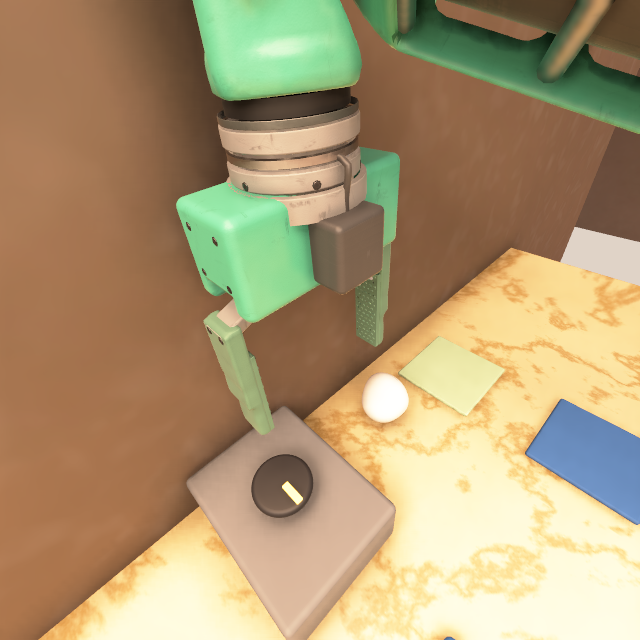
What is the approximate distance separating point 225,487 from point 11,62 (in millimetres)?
283

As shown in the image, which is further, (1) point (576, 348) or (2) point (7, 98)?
(1) point (576, 348)

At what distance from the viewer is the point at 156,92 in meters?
0.166

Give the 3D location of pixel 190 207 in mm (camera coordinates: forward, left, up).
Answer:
(152, 56, 49)

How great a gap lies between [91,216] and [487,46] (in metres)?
0.180

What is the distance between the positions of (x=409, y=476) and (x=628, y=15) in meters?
0.332

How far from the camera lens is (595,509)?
0.975ft

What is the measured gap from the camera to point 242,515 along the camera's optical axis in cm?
26.9

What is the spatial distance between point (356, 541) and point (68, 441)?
200mm

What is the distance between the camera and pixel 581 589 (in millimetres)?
258

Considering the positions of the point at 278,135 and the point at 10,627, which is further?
the point at 10,627

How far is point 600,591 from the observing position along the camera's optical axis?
256mm

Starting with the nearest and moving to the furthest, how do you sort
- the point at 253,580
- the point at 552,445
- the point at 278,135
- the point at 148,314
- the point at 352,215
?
the point at 278,135 → the point at 352,215 → the point at 148,314 → the point at 253,580 → the point at 552,445

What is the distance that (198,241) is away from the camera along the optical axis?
16.1 cm

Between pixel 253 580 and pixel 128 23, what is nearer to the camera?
pixel 128 23

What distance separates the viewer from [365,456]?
1.150 ft

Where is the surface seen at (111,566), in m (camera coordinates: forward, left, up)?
(0.281, 0.167, -0.197)

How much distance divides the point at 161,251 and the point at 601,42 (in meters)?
0.201

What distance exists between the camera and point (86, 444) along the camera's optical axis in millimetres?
220

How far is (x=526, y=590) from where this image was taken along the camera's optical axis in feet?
0.852

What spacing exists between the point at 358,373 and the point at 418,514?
0.553ft

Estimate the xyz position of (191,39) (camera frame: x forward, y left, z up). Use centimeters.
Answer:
(16.7, 6.1, 13.4)

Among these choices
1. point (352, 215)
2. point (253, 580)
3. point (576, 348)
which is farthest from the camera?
point (576, 348)
